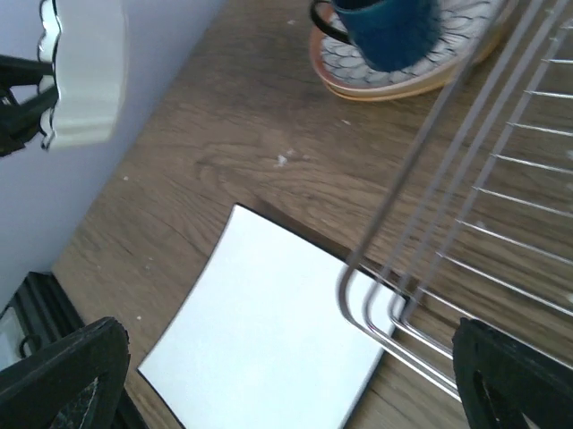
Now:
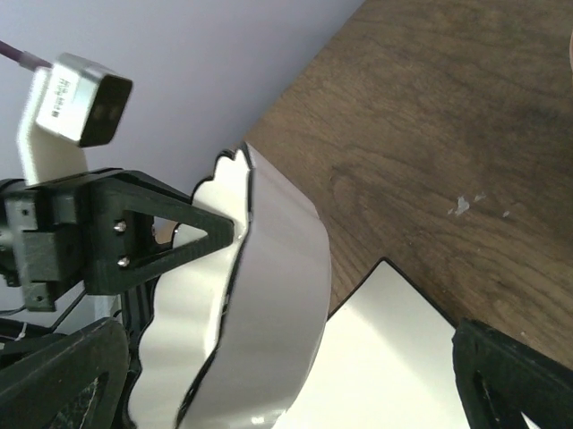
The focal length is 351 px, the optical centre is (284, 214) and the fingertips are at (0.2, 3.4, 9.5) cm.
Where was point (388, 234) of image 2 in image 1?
[241, 193]
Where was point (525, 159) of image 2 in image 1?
[310, 123]
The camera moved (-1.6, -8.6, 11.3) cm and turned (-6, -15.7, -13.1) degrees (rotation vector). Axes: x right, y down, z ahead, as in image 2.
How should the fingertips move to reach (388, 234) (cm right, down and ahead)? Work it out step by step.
Match in image 1: (241, 193)
Lens distortion: small
Corrected for the turn = (241, 193) rotated by (6, 15.7, 13.1) degrees = (347, 157)
Parallax in y = 157 - 234 = -77 px
Pixels from centre = 157 - 214 = -57 px
Depth = (focal length · move down - pixels from centre · move ahead) / parallax = (351 · (-8.6) - (-57) · 11.3) / (-77) = (-3018.6 - (-644.1)) / (-77) = -2374.5 / (-77) = 30.8 cm
Right of the camera = (x - centre x) · depth / focal length = (388 - 284) · 30.8 / 351 = 9.1 cm
Down from the camera = (y - centre y) · depth / focal length = (234 - 214) · 30.8 / 351 = 1.8 cm
From the fingertips = (right, down, depth) - fingertips = (9.1, 1.8, 30.8) - (0.2, 3.4, 9.5) = (8.9, -1.6, 21.3) cm
Is that point where the fingertips would close? no
